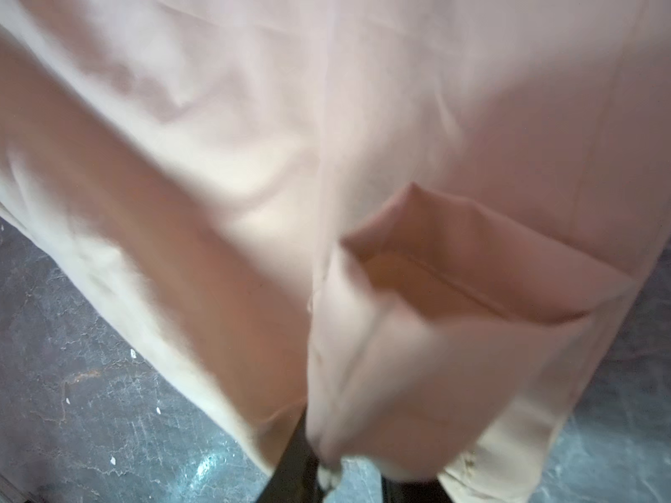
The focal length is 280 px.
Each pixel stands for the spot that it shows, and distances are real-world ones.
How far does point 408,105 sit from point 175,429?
24.4 centimetres

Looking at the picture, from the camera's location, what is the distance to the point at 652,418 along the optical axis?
0.083 metres

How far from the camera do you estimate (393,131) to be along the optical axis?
0.310 feet

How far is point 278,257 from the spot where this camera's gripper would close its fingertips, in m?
0.064

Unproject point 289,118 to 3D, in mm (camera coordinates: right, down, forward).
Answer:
(-18, -50, 114)

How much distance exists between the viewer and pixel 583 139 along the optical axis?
0.077 m

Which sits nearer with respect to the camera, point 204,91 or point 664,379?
point 664,379

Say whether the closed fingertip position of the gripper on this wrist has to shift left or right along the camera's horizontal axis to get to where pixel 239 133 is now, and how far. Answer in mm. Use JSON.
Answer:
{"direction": "left", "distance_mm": 45}

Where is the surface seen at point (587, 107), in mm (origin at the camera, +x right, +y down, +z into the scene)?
(71, -38, 75)

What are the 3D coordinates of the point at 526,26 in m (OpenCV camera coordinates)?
(0.055, -0.061, 0.077)

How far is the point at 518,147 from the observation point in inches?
3.26

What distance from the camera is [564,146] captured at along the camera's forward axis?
3.11 inches

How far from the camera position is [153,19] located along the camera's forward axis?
0.133 meters

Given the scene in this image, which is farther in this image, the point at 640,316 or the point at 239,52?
the point at 239,52

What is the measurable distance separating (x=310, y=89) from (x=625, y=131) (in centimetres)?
10.0

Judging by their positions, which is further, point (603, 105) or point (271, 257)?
point (271, 257)

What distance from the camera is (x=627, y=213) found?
0.077m

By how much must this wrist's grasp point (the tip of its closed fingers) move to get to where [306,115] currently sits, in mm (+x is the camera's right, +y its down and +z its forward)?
(-15, -98, 15)

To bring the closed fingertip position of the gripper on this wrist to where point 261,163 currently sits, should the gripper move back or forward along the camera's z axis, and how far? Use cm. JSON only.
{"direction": "forward", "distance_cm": 2.6}

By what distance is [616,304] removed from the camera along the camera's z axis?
82mm

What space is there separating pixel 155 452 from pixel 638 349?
29.5cm

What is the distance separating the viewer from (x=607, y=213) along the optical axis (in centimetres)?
7.8

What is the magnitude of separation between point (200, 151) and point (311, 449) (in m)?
0.121

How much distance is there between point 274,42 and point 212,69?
0.108ft

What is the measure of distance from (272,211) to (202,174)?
4.0 centimetres
